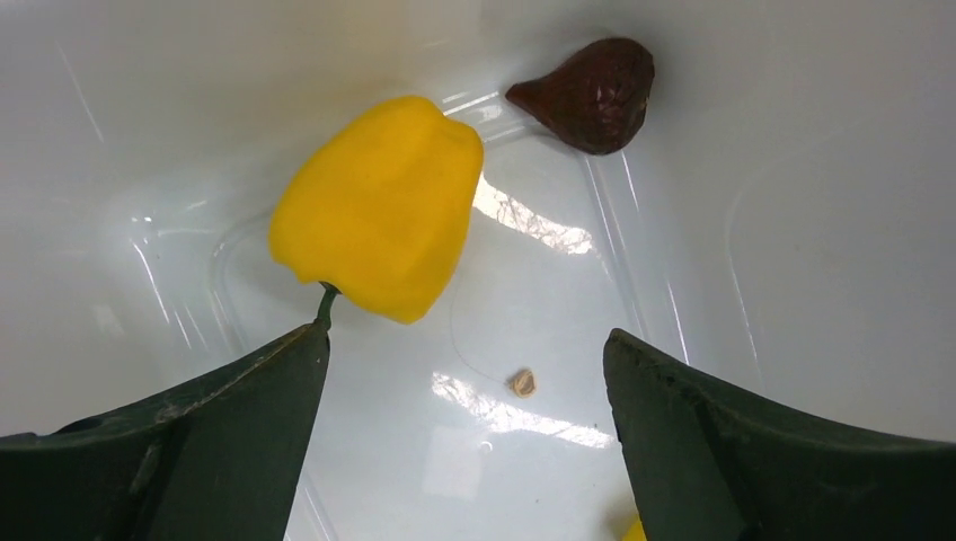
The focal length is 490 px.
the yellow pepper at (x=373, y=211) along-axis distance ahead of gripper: 2 inches
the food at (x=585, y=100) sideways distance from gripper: Right by 2 inches
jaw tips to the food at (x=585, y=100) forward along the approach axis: 4 inches
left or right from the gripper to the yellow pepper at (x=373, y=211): Left
